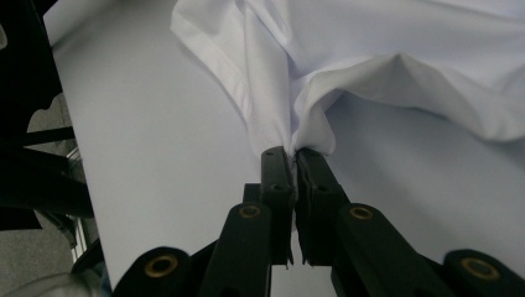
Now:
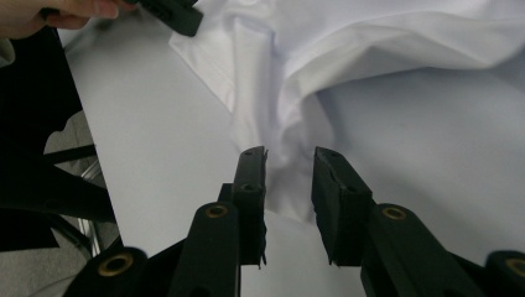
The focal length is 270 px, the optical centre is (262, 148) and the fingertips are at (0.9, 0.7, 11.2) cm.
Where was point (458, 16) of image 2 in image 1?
[473, 81]
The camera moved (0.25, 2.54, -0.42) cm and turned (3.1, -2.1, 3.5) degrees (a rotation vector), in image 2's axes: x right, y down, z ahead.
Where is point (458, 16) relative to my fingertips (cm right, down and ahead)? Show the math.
Same point in image 1: (473, 81)
Lens distortion: small
With the camera's turn undone = (473, 81) rotated by (-3.1, 2.1, -3.5) degrees = (482, 81)
Disparity in y = 81 − 16 = 65 px
Pixels from centre = 81 − 148 = -67 px
Depth = (focal length × move down − pixels from centre × move ahead) / disparity = (270 × 2.54 − (-67) × (-0.42)) / 65 = (685.8 − 28.14) / 65 = 657.66 / 65 = 10.1 cm
Right of the camera = (x − centre x) × depth / focal length = (458 − 262) × 10.1 / 270 = 7.3 cm
Down from the camera = (y − centre y) × depth / focal length = (16 − 148) × 10.1 / 270 = -4.9 cm
From the fingertips = (right, down, depth) − fingertips = (7.3, -4.9, 10.1) − (0.9, 0.7, 11.2) = (6.4, -5.6, -1.1) cm
Between the fingers? no
